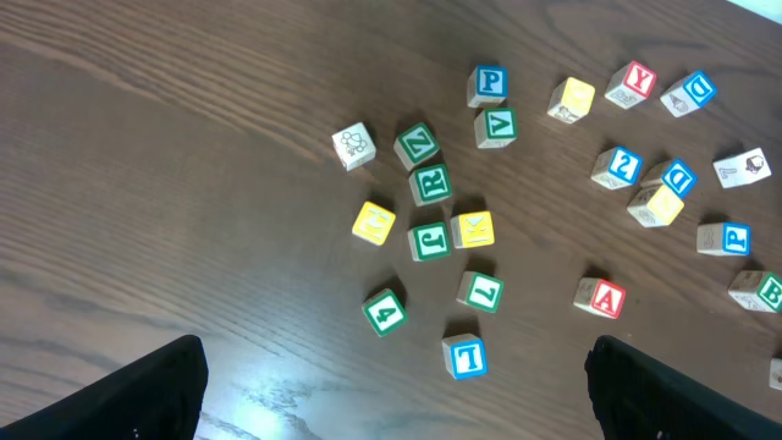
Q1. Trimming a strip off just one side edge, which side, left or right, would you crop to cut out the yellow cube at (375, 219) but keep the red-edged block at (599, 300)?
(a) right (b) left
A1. (b) left

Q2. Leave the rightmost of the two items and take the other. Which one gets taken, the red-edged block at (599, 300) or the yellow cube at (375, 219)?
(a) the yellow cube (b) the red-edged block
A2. (a) the yellow cube

